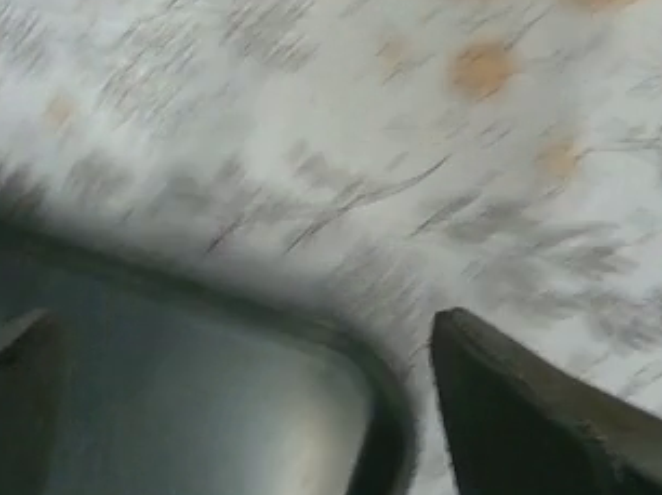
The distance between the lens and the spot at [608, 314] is 286 mm.
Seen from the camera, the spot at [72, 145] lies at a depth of 290 mm.
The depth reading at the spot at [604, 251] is 284 mm.
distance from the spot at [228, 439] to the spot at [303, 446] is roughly 27 mm
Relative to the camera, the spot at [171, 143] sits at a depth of 288 mm.
